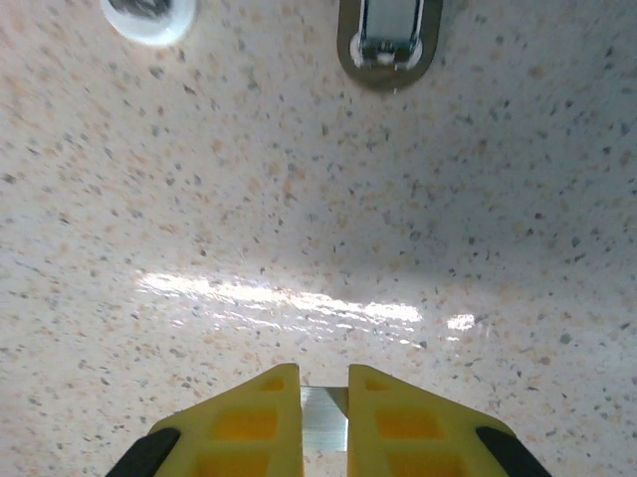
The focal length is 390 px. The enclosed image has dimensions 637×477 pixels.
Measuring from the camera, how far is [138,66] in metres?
0.123

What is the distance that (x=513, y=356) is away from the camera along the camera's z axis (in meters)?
0.134

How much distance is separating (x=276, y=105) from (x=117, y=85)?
0.053 metres

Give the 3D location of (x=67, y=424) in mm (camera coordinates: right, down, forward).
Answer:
(-111, 81, 170)

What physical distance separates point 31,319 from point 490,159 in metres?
0.182

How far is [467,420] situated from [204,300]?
0.104 m

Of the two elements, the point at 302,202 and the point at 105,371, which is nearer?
the point at 302,202

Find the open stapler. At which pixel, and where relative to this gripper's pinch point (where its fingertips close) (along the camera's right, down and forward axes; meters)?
(388, 35), offset (0.016, -0.087, 0.004)

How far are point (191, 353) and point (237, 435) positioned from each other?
0.085 m

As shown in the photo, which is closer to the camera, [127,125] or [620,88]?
[620,88]

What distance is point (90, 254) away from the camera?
0.475ft

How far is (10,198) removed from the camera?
14.3cm

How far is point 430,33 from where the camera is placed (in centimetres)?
10.1

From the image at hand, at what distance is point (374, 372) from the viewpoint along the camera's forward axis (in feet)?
0.281

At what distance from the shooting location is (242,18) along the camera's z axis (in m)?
0.115

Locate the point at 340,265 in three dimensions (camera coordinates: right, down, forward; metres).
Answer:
(0.007, 0.008, 0.133)

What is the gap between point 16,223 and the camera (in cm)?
14.5
